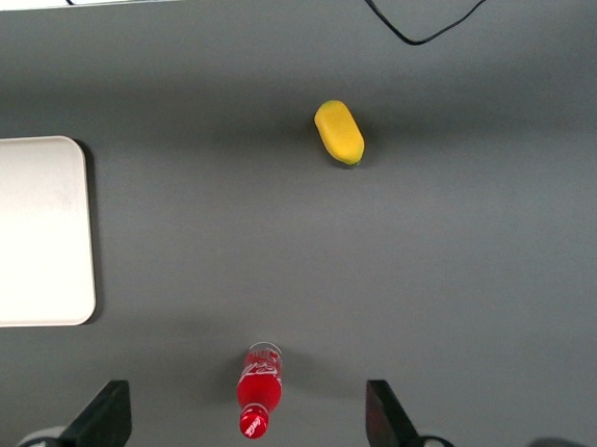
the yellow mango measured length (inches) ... 3.4
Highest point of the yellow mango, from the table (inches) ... 1.9
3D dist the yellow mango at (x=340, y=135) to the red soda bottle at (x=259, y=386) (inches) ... 12.5
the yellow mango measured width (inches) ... 1.8
